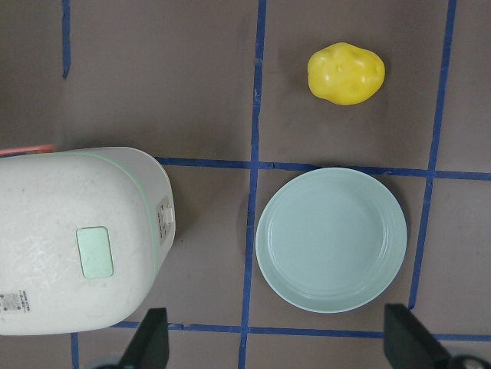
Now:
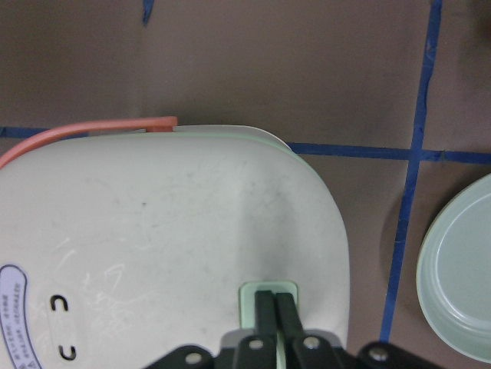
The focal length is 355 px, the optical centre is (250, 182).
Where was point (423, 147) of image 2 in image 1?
[259, 160]
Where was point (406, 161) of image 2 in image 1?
[249, 170]
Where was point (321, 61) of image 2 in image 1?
[185, 103]
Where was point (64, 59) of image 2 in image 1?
[8, 102]
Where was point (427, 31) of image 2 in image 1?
[254, 83]
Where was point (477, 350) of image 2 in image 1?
[308, 303]
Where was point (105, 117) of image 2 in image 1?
[37, 142]
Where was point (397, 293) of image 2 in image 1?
[252, 264]
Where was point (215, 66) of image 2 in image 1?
[113, 106]
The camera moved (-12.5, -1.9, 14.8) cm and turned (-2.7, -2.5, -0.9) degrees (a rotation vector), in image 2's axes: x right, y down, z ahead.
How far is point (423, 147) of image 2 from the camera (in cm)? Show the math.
Match in image 1: (259, 160)
Lens distortion: small
With the camera's turn undone = (259, 160) rotated by (2.7, 2.5, 0.9) degrees = (275, 143)
Parallax in x = 275 − 423 = -148 px
Pixels from centre = 275 − 250 = 25 px
Depth = (focal length × move right − pixels from centre × move ahead) ÷ parallax = (355 × (-12.5) − 25 × 14.8) ÷ (-148) = (-4437.5 − 370) ÷ (-148) = -4807.5 ÷ (-148) = 32.5 cm
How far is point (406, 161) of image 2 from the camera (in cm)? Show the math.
Match in image 1: (249, 170)
Lens distortion: small
With the camera's turn undone = (249, 170) rotated by (2.7, 2.5, 0.9) degrees = (265, 153)
Parallax in x = 265 − 406 = -141 px
Pixels from centre = 265 − 250 = 15 px
Depth = (focal length × move right − pixels from centre × move ahead) ÷ parallax = (355 × (-12.5) − 15 × 14.8) ÷ (-141) = (-4437.5 − 222) ÷ (-141) = -4659.5 ÷ (-141) = 33.0 cm
